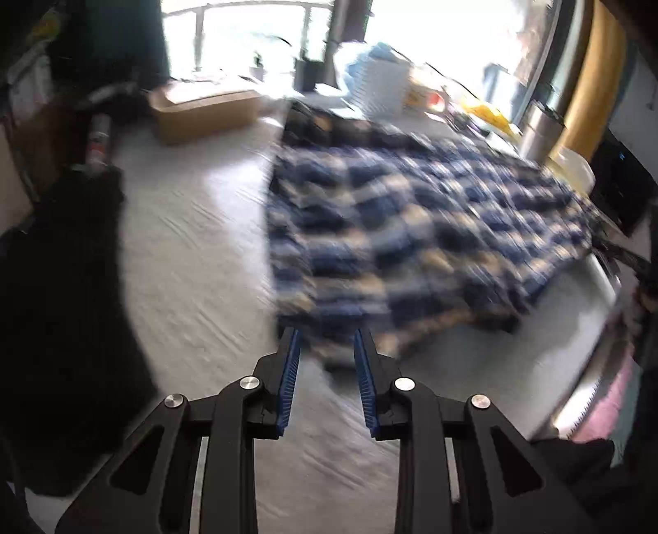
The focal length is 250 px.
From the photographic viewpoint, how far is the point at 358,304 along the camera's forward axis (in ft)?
0.517

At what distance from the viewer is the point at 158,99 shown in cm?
22.0

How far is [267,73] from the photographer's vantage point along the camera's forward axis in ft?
1.082

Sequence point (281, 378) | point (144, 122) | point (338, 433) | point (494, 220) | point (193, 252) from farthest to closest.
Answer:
point (144, 122) → point (494, 220) → point (193, 252) → point (338, 433) → point (281, 378)

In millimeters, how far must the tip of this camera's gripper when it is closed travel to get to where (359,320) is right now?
31

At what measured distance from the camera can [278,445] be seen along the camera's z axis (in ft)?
0.362

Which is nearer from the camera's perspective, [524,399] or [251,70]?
[524,399]

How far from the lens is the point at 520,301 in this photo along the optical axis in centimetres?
14.3

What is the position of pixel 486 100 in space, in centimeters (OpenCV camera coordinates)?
(122.0, -128.9, 128.2)

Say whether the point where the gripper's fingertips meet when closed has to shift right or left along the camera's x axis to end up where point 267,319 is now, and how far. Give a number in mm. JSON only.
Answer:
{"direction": "left", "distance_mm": 35}

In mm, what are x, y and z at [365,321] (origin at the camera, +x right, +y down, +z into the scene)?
(25, 32, 152)

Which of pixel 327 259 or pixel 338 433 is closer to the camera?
pixel 338 433

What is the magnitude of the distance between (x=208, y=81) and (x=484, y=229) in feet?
1.307

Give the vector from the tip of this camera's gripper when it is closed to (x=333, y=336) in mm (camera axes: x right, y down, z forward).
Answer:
(5, 5, 20)

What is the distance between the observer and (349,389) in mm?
135

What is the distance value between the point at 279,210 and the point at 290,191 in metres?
0.021

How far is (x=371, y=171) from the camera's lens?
0.209 metres

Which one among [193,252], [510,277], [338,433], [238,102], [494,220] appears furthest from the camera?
[238,102]

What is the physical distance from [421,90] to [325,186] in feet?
1.271

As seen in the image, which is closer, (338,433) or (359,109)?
(338,433)

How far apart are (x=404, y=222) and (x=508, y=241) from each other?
0.378 feet

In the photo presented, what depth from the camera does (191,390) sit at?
118mm

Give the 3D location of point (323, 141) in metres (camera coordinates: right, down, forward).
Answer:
(-0.002, -0.143, 0.254)

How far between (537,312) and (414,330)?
16.4cm

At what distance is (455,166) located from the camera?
0.265 metres

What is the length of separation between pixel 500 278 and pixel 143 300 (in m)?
0.248

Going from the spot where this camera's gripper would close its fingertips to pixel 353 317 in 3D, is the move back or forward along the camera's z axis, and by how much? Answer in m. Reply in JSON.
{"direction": "forward", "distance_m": 0.023}
